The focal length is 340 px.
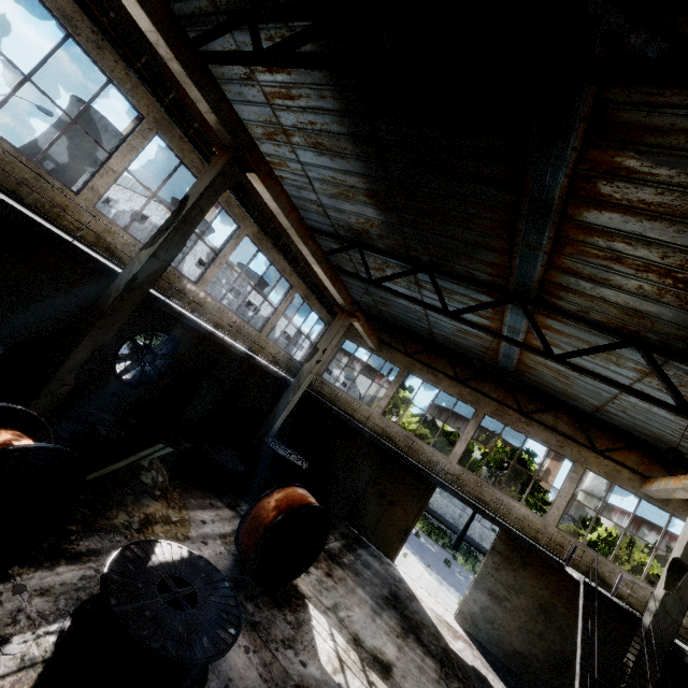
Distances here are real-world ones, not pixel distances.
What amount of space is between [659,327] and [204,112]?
10.9 metres

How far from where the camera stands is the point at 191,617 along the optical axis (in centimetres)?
461

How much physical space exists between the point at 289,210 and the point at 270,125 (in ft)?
7.48

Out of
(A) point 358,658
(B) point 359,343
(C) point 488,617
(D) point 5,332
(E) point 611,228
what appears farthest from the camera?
(B) point 359,343

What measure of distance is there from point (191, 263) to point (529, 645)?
37.8m

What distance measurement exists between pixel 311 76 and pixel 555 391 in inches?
553

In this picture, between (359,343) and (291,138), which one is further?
(359,343)

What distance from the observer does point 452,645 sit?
1088cm

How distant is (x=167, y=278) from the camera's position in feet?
36.0

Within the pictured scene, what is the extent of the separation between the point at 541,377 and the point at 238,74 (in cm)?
1432

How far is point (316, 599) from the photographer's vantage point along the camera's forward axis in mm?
8594

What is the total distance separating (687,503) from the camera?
12.1 metres

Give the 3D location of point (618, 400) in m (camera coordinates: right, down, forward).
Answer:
(9.33, 1.92, 11.69)

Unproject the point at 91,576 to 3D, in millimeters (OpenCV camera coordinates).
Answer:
(-3922, 3621, 5352)

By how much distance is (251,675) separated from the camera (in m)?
5.47

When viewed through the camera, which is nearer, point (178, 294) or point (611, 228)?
point (611, 228)

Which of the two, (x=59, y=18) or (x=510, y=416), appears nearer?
(x=59, y=18)

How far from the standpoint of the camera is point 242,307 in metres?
43.9

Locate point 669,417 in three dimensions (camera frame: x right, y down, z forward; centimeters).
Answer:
(1011, 229, 1070)

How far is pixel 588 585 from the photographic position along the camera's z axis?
9.00 meters

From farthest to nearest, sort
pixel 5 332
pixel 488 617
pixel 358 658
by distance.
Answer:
1. pixel 488 617
2. pixel 5 332
3. pixel 358 658

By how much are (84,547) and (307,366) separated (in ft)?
30.7

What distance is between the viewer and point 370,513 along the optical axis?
15.8 m
